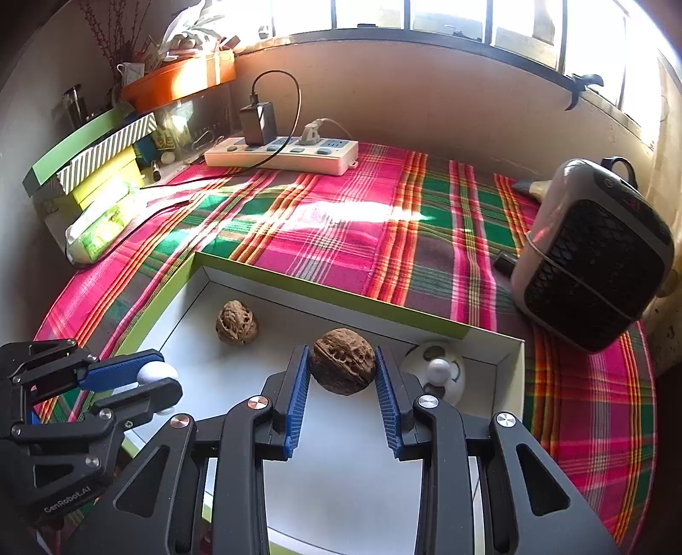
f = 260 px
estimated depth of the point at [382, 187]: 11.8 inches
the point at [400, 267] z-depth: 8.3 inches
the point at [422, 241] depth value: 9.0 inches
